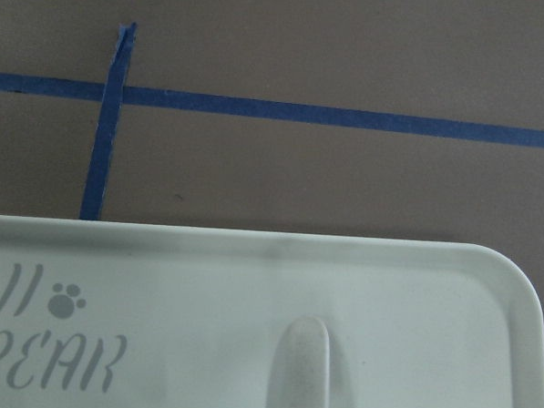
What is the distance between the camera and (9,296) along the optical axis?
188 mm

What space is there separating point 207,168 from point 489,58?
166mm

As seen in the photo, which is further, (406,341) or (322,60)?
(322,60)

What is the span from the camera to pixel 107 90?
0.711 ft

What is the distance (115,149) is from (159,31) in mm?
69

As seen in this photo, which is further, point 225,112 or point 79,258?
point 225,112

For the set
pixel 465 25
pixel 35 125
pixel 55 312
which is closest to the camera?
pixel 55 312

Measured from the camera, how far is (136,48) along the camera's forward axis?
8.78 inches

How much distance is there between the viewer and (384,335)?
19.4 centimetres

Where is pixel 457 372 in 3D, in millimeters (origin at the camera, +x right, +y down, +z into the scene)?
(85, 77, 192)

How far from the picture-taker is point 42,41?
0.221 metres

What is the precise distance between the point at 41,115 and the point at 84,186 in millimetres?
44

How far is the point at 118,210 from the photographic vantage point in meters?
0.203

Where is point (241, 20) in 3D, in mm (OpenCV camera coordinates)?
(-17, -99, 230)

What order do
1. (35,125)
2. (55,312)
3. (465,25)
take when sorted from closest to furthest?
(55,312)
(35,125)
(465,25)

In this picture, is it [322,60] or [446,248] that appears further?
[322,60]

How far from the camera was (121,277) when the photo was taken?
194 millimetres

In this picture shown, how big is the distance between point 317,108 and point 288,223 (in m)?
0.063

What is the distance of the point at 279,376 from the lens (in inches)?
7.41

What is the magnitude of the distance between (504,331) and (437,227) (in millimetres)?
56

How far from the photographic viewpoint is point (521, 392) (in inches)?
7.49

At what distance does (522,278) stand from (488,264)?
0.052ft

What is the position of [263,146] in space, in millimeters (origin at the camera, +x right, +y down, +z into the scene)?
(-4, -29, 214)
